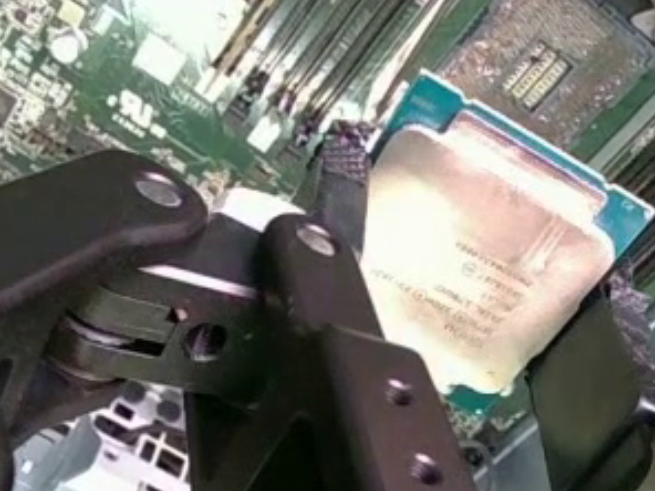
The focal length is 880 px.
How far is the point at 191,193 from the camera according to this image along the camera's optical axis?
0.362 ft

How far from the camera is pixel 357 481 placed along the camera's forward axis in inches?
2.87

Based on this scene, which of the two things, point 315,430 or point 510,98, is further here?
point 510,98

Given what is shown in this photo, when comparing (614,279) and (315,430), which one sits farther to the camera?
(614,279)

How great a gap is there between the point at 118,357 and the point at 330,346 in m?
0.028

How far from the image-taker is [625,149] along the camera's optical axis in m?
0.280

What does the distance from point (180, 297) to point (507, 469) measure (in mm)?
260

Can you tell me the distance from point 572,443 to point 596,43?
16.3cm

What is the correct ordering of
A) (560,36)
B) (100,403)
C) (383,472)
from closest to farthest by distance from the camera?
(383,472) → (100,403) → (560,36)

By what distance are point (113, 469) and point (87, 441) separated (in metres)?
0.018

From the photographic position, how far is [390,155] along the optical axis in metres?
0.137

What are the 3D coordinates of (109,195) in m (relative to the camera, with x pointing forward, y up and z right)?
(0.101, 0.005, -0.024)

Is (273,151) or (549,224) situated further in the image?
(273,151)

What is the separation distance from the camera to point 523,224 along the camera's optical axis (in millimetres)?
139

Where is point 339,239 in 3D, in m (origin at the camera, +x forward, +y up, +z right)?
(0.115, 0.001, 0.002)

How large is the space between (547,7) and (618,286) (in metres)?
0.136

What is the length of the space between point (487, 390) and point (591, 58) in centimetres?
14.5

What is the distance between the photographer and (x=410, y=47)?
0.270 meters

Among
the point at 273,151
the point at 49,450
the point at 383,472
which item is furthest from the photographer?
the point at 49,450

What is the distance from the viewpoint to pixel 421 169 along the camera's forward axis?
13.8cm

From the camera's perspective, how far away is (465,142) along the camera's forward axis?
0.137m

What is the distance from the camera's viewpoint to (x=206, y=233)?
0.113m

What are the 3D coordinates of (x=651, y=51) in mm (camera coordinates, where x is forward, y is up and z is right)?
(261, 58, 97)
